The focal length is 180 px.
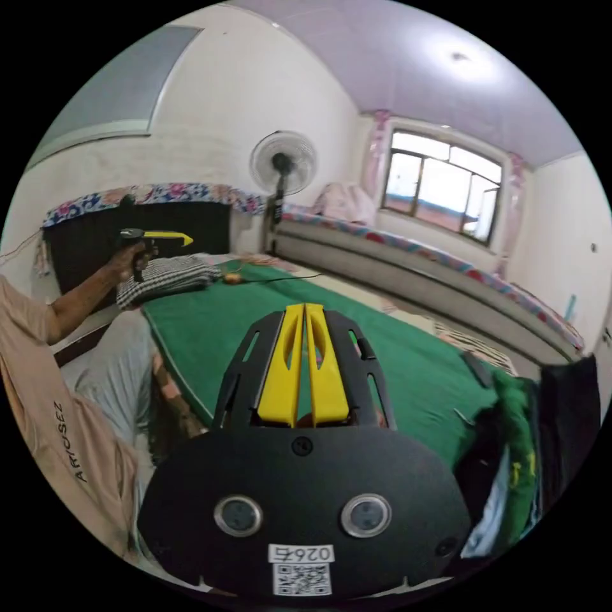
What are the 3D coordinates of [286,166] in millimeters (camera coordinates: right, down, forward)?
(-156, -1100, 1106)

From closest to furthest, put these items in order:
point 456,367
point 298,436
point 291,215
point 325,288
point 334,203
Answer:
1. point 298,436
2. point 456,367
3. point 325,288
4. point 291,215
5. point 334,203

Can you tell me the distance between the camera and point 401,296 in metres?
1.351

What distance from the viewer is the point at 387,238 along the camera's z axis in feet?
4.166

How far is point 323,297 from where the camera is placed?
889 mm

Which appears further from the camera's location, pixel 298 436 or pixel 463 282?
pixel 463 282

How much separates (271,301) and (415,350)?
64.3 centimetres

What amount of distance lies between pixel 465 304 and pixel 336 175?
2.524m

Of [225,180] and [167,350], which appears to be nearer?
[167,350]

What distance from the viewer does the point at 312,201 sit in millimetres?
2217

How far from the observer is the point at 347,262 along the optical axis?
152.0cm

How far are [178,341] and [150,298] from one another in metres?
0.397

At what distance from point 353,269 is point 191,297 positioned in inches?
49.75

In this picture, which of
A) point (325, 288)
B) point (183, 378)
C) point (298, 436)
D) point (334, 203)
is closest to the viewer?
point (298, 436)

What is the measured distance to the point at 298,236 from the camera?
1659 mm

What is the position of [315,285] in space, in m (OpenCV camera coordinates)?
(0.051, -0.141, 1.012)

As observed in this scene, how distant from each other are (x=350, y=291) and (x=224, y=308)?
0.698 meters

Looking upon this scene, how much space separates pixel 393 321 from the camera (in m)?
0.770

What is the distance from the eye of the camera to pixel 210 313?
0.646 m

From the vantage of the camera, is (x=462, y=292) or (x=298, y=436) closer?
(x=298, y=436)

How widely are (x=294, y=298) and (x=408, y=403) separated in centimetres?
63.9

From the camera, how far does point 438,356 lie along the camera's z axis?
1.931ft

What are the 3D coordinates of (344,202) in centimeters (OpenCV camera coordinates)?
(52.0, -148.2, 217.9)
